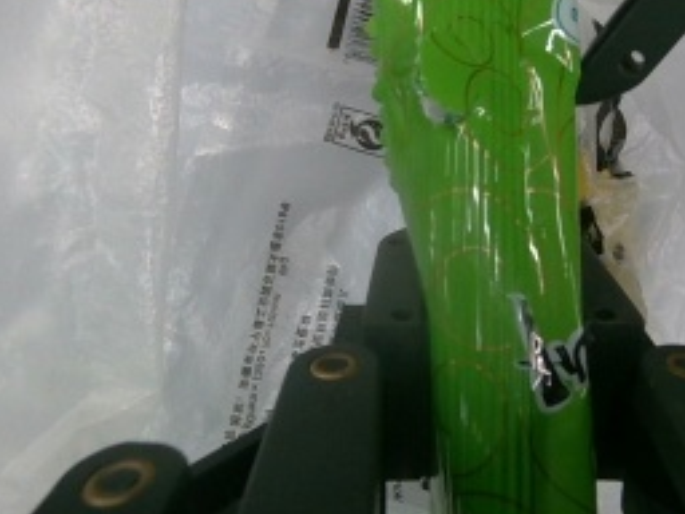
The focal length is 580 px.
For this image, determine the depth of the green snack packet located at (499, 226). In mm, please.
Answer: 72 millimeters
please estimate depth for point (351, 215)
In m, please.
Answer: 0.208 meters
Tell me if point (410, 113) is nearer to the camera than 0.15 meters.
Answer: Yes
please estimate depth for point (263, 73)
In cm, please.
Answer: 21.6 centimeters
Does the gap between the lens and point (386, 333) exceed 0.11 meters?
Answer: No
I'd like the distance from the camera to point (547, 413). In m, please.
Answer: 0.069 meters
